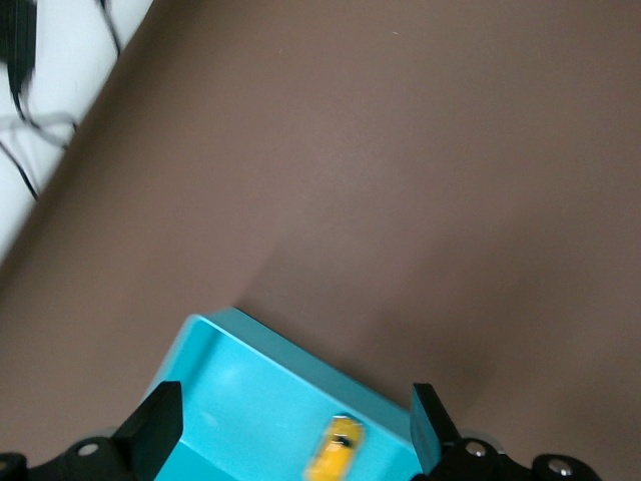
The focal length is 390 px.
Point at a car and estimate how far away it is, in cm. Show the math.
Pixel: (337, 451)
Endpoints: (321, 445), (352, 460)
Size in pixels = sqrt((352 - 321)^2 + (460 - 445)^2) = 34 px
True size: about 4.5 cm
Distance from the camera = focal length * true size / size in pixels = 390 * 4.5 / 34 = 51.6 cm
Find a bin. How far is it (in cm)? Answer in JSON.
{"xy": [250, 391], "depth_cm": 54.8}
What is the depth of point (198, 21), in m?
0.530
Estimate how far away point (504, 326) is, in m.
0.494
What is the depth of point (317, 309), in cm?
52.8
